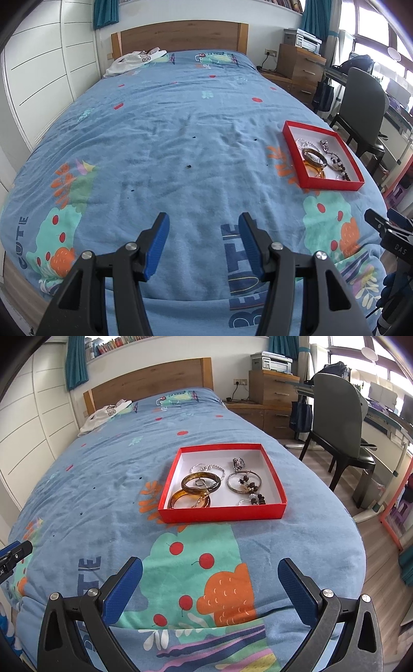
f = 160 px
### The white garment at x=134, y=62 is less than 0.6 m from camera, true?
nope

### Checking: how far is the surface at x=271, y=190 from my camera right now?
0.275 m

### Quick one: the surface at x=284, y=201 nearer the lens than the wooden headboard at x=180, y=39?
yep

